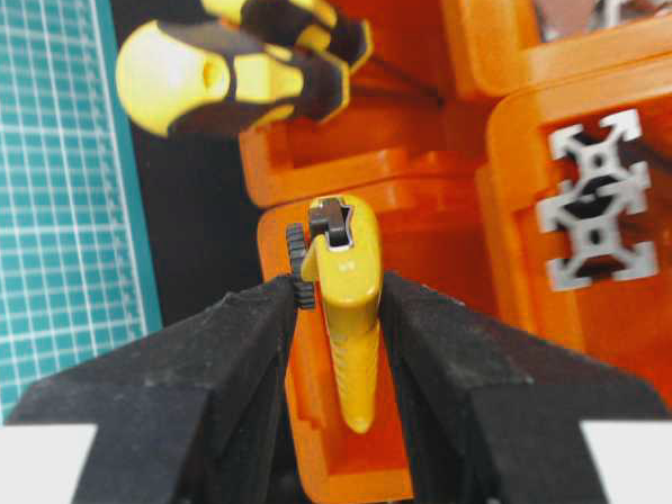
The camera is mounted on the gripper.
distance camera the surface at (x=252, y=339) roughly 0.106 m
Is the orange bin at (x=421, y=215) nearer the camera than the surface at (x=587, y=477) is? no
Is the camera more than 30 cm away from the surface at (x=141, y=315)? yes
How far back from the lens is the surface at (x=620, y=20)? roughly 0.227 m
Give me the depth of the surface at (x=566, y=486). roughly 0.068 m
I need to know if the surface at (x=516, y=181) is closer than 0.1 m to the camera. no
